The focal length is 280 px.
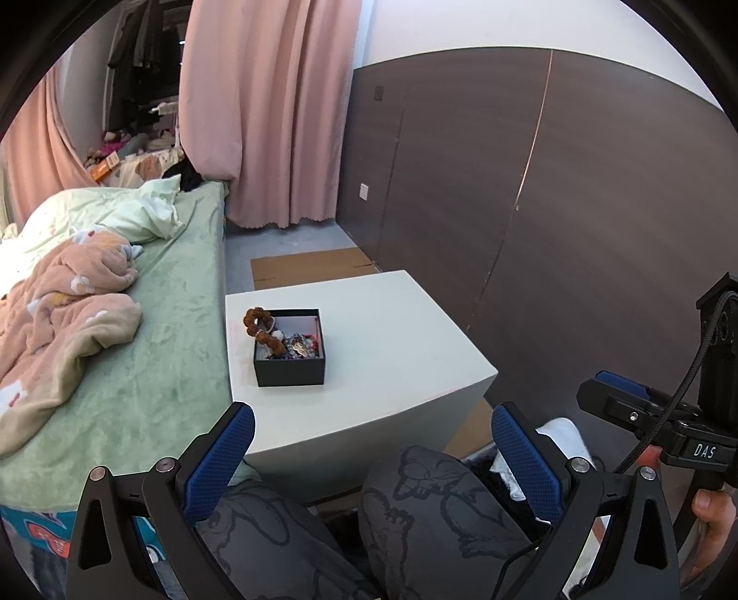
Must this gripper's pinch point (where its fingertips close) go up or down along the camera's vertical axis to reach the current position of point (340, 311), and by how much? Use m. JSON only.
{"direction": "up", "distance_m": 0.052}

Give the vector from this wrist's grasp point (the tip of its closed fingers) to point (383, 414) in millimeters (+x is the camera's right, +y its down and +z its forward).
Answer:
(19, 99, 261)

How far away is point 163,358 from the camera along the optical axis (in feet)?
1.29

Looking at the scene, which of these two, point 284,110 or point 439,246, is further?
point 284,110

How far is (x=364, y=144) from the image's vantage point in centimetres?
143.9

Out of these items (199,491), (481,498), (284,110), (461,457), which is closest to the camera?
(199,491)

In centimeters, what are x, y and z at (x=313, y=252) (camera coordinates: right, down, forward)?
(-34.6, -40.9, 165.9)

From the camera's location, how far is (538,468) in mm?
69

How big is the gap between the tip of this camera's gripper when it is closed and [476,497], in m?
0.22

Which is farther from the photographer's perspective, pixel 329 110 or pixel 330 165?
pixel 330 165

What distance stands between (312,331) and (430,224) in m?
0.82

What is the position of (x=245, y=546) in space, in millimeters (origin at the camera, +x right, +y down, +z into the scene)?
(-134, 240, 208)

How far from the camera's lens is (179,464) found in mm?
64

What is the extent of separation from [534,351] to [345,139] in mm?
1711

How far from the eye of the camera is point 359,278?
66.5cm

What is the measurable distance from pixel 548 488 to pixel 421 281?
121.0 centimetres

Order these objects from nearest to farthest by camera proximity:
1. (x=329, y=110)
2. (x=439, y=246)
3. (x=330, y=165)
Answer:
(x=439, y=246)
(x=329, y=110)
(x=330, y=165)

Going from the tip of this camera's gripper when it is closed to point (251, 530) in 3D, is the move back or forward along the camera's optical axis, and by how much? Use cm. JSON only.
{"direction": "forward", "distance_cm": 9.7}

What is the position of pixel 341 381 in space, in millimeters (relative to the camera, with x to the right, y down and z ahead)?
(-47, 94, 432)

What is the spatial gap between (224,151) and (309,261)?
0.85 meters

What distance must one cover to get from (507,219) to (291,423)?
2.625ft

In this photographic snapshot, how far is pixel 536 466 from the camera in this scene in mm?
70

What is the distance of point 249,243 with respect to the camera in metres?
1.66

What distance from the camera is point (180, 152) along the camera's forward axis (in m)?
1.23

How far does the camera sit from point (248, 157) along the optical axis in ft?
4.52

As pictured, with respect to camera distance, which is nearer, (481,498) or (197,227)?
(481,498)

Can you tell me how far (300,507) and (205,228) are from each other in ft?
2.90
